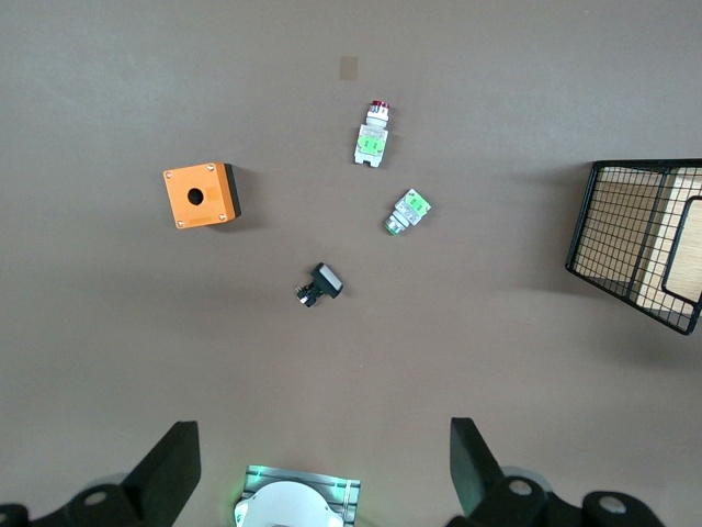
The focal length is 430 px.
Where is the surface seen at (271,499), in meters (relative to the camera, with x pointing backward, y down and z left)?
(-0.699, 0.382, 0.137)

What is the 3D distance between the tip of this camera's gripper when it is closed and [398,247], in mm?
475

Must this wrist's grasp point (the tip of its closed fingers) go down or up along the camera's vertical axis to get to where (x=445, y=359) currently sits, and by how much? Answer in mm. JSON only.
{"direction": "down", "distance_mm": 80}

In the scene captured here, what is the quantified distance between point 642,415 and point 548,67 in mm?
551

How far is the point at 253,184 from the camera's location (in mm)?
611

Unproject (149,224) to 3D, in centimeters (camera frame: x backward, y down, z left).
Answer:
(-63.2, -6.5, 30.6)

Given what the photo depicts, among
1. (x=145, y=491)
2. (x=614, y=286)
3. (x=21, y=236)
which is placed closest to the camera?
(x=145, y=491)

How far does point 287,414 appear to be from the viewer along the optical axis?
2.300 ft

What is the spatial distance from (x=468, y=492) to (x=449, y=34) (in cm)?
57.3

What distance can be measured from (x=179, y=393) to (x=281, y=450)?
19.6cm

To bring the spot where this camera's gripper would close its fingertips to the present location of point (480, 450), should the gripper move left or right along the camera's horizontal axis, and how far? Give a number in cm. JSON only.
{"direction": "right", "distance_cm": 4.8}

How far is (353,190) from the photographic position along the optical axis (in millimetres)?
607

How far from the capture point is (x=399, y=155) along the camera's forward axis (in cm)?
59.3

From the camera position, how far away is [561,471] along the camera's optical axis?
0.70 m

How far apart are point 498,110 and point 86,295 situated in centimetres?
67.6

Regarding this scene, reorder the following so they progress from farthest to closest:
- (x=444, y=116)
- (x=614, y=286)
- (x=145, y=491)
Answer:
1. (x=444, y=116)
2. (x=614, y=286)
3. (x=145, y=491)

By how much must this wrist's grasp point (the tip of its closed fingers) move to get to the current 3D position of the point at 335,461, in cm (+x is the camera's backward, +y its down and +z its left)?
(-55.6, 26.6, 2.3)

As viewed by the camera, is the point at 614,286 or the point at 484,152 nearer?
the point at 614,286

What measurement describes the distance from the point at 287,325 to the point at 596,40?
57.9 centimetres

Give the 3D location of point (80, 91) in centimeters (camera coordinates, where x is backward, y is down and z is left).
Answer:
(-59.0, -24.7, 38.3)

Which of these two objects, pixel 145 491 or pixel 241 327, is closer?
pixel 145 491

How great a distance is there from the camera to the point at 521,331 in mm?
647

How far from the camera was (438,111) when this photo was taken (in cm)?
57.6

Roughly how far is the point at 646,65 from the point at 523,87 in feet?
0.52

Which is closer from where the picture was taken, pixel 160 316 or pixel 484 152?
pixel 484 152

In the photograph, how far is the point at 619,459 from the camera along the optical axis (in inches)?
27.29

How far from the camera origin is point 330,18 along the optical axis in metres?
0.55
